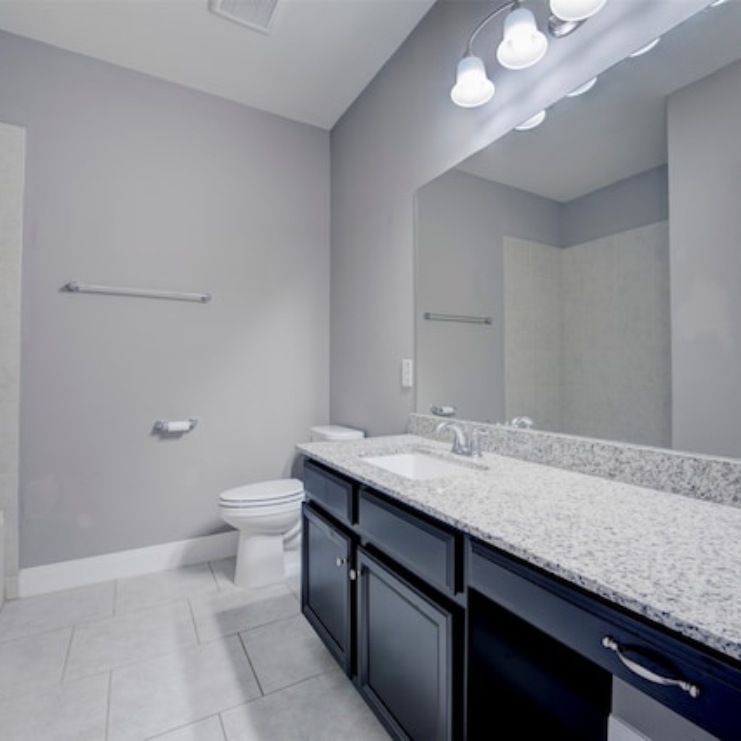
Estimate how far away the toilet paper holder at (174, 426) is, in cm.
241.2
